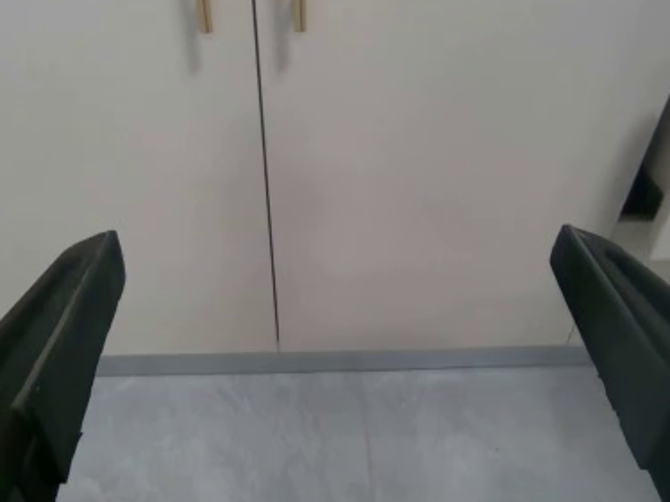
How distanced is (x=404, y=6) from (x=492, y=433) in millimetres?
630

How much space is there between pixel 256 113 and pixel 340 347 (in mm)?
392

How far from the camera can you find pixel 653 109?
2.042 feet

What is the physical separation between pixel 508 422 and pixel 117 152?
0.68 meters

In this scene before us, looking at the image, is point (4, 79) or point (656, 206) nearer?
point (4, 79)

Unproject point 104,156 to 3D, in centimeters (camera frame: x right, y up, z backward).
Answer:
(-24.4, 10.0, -60.0)

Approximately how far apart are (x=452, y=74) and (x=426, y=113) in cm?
4.7

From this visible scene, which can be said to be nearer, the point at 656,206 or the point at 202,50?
the point at 202,50

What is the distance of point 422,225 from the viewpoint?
27.70 inches

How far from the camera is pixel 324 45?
0.55 m

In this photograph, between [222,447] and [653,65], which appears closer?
[653,65]

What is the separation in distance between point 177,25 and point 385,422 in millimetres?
632

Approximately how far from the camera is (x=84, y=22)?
0.51m

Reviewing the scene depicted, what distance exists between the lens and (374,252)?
2.383ft

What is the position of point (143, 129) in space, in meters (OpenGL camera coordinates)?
(-0.196, 0.124, -0.586)

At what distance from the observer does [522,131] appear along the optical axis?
0.63 m

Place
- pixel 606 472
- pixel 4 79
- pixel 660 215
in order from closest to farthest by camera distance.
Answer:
pixel 4 79
pixel 660 215
pixel 606 472

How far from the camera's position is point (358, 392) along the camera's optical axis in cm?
92.6

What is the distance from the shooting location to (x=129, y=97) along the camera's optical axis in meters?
0.56

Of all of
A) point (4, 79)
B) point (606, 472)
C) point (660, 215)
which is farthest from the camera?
point (606, 472)

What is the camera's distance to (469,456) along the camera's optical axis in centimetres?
84.8

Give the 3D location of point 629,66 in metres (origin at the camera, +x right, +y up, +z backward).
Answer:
(0.290, 0.181, -0.590)

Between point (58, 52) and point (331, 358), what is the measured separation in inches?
23.45
